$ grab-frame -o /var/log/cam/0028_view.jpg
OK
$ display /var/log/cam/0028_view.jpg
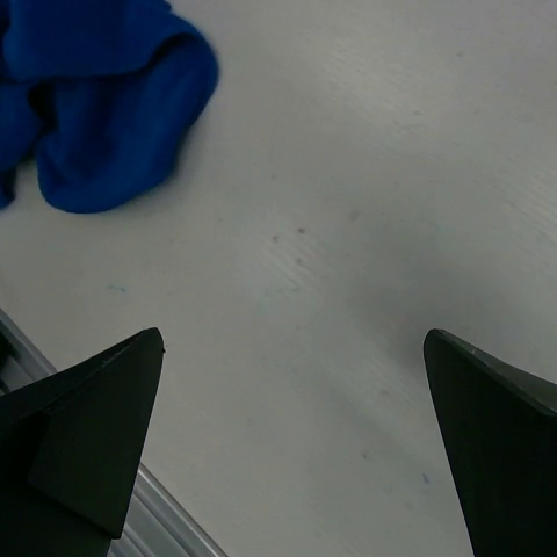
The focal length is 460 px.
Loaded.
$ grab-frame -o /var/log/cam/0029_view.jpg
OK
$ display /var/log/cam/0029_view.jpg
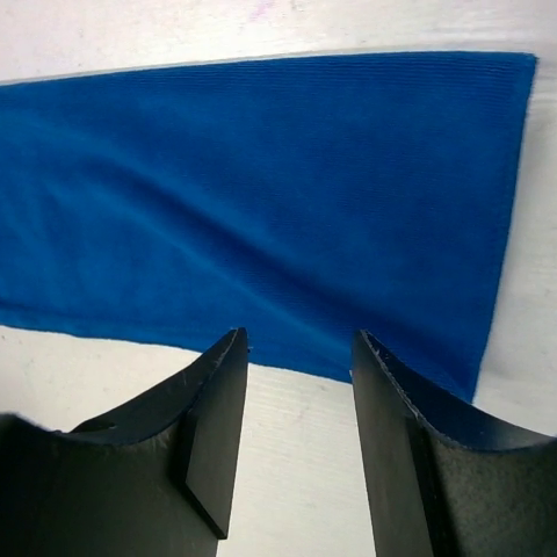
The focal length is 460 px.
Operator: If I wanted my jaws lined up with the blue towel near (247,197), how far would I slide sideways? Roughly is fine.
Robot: 24mm left
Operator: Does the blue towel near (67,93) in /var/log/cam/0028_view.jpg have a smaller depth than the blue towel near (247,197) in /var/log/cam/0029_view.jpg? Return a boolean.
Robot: false
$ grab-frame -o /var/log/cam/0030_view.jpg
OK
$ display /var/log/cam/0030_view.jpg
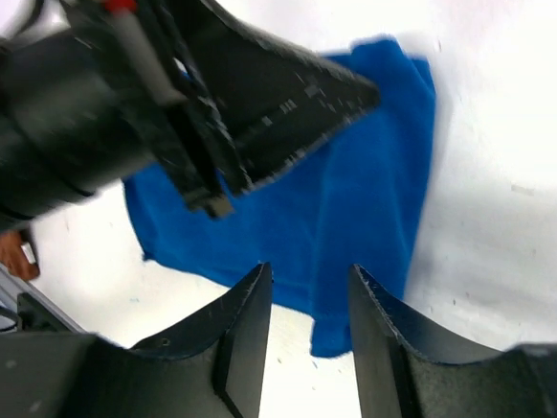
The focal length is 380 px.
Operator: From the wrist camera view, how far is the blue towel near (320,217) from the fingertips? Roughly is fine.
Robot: 61mm
